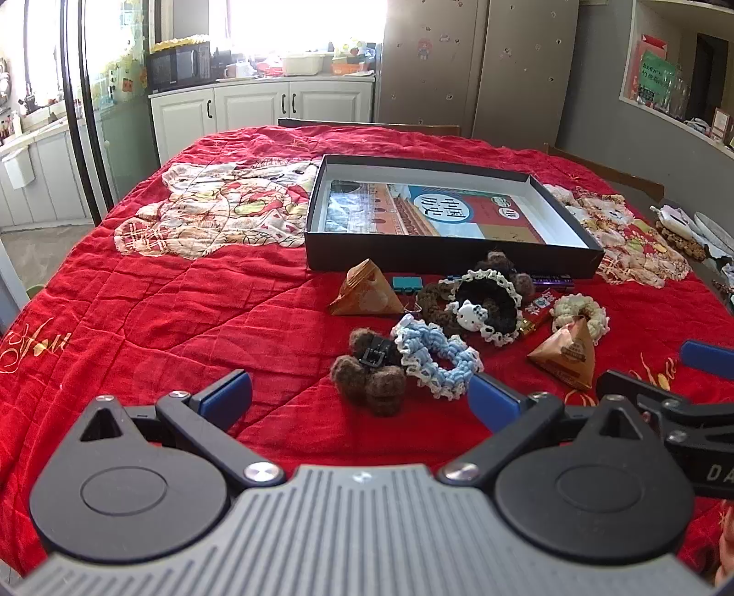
Question: Quick one: the box at pixel column 452, row 259 or point column 141, row 370, which is farther out from the camera? Use a full sentence.
Answer: Given point column 141, row 370 and the box at pixel column 452, row 259, the farther one from the lens is the box at pixel column 452, row 259.

Question: Quick one: point column 429, row 364 or point column 219, row 57, which is farther out from the camera? Use a full sentence.
Answer: Given point column 219, row 57 and point column 429, row 364, the farther one from the lens is point column 219, row 57.

Question: Quick one: point column 452, row 87 or point column 186, row 310, which is farther out from the camera? Use a full sentence.
Answer: Given point column 186, row 310 and point column 452, row 87, the farther one from the lens is point column 452, row 87.

